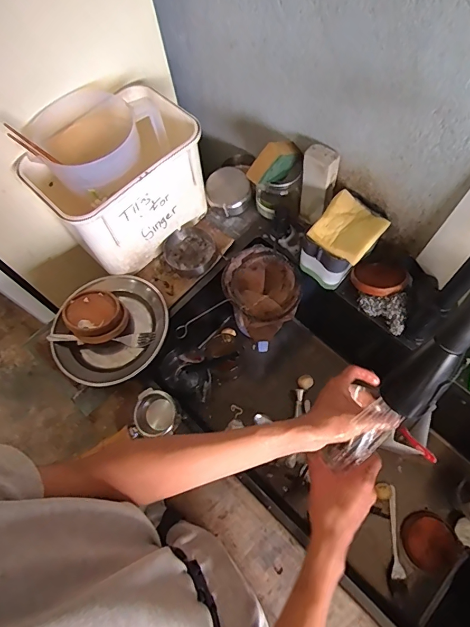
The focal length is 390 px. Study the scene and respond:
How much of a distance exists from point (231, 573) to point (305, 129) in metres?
0.690

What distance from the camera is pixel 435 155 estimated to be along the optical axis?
0.544 m

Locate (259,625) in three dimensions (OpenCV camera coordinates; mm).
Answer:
(31, 395, 499)

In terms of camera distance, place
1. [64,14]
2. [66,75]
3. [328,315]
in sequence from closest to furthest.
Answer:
1. [64,14]
2. [66,75]
3. [328,315]

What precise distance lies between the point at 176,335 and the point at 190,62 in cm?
55.8

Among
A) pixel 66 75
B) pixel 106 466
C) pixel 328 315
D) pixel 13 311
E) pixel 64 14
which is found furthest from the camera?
pixel 13 311

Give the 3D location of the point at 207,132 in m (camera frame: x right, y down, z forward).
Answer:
(-0.061, -0.403, 0.879)

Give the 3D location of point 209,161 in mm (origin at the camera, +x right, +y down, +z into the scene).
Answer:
(-60, -366, 949)

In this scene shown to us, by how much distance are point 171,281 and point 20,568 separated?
1.812 ft

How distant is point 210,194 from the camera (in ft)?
2.736

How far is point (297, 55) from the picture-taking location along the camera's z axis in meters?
0.593

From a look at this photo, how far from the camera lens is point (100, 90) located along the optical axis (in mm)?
687

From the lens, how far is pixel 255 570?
57.9 cm

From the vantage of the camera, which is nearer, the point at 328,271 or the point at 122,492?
the point at 122,492

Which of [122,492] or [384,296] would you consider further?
[384,296]

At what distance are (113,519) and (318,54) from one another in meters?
0.655

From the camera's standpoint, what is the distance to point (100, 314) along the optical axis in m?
0.710

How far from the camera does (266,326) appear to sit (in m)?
0.719

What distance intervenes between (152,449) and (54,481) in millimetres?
111

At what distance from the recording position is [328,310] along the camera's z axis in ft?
3.145

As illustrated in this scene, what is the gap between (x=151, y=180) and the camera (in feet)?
2.114

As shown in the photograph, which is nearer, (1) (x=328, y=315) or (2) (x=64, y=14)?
(2) (x=64, y=14)

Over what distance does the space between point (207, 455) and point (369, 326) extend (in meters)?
0.652
